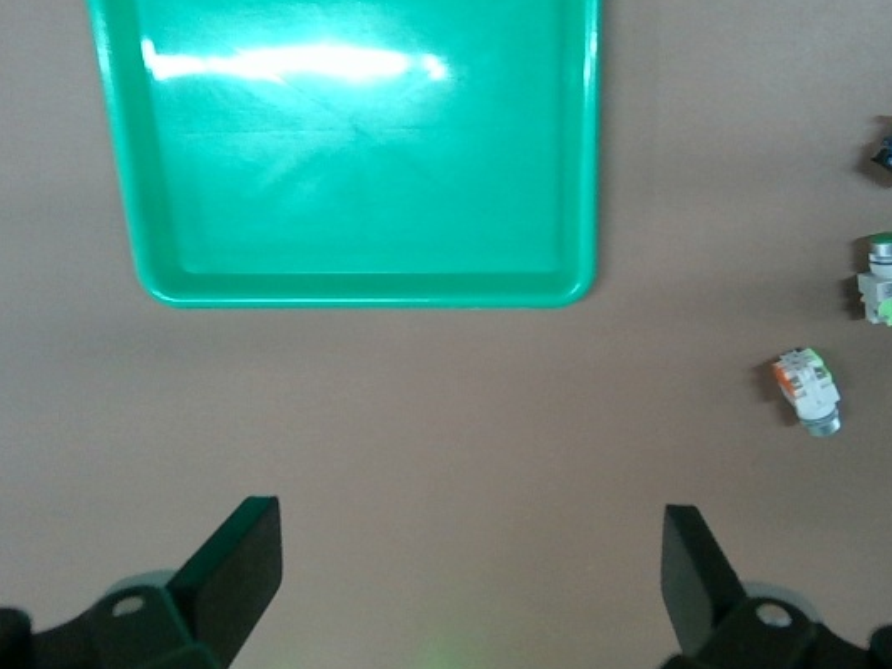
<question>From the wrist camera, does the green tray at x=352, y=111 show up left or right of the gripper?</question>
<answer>Left</answer>
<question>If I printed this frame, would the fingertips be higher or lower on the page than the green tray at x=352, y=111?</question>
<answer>Lower</answer>
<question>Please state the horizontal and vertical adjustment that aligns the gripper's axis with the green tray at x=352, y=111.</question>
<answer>Left by 0.105 metres / up by 0.167 metres</answer>
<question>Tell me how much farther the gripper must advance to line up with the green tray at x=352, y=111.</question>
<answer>0.314 metres</answer>
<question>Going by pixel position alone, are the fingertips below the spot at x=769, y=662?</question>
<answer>No</answer>
